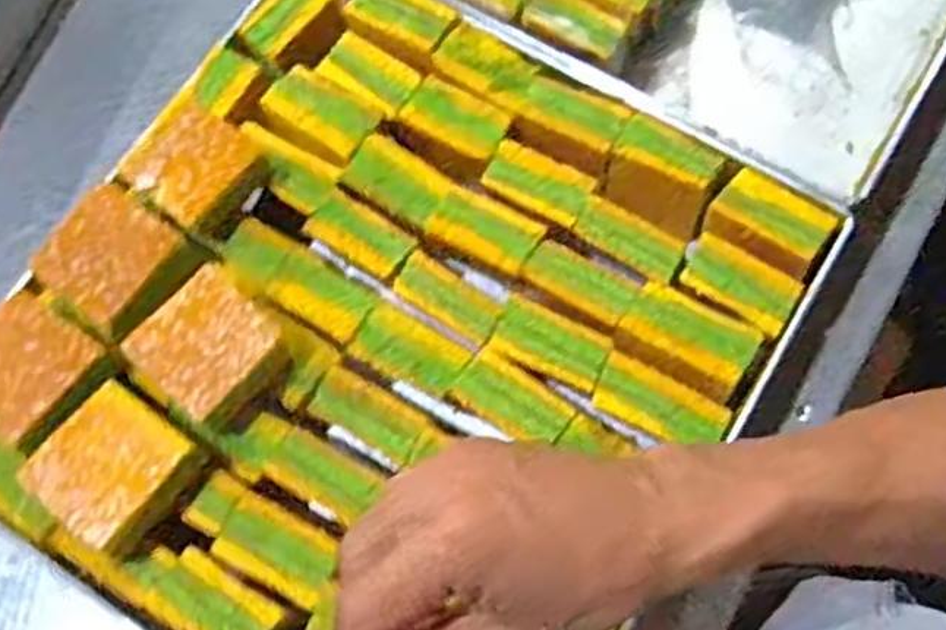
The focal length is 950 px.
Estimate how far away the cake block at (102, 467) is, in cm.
55.1
